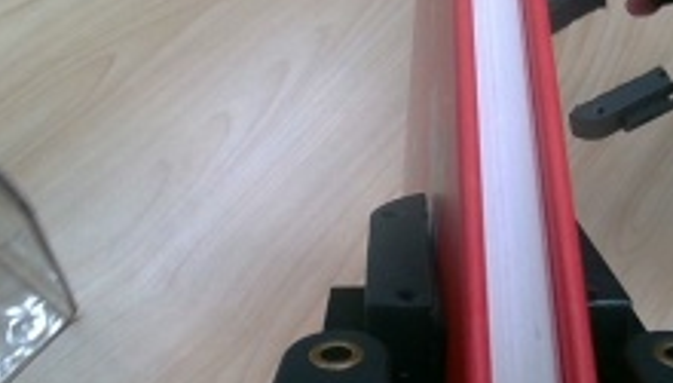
Can you tell how far the spot at pixel (509, 320) is from the camera?

Approximately 7.2 centimeters.

Which one is closer up, the spot at pixel (515, 277) or the spot at pixel (114, 277)?

The nearer one is the spot at pixel (515, 277).

Is the spot at pixel (13, 117) or is the spot at pixel (573, 59) the farther one from the camera?

The spot at pixel (573, 59) is further away.

Verify: the spot at pixel (191, 292) has smaller depth from the camera than the spot at pixel (396, 142).

Yes

Give an estimate of the distance between the spot at pixel (509, 320) and the spot at pixel (191, 292).

Roughly 27.2 centimeters in a straight line.

How far apart, point to point, are the spot at pixel (13, 117) and the spot at pixel (515, 277)?

I get 32.3 centimeters.

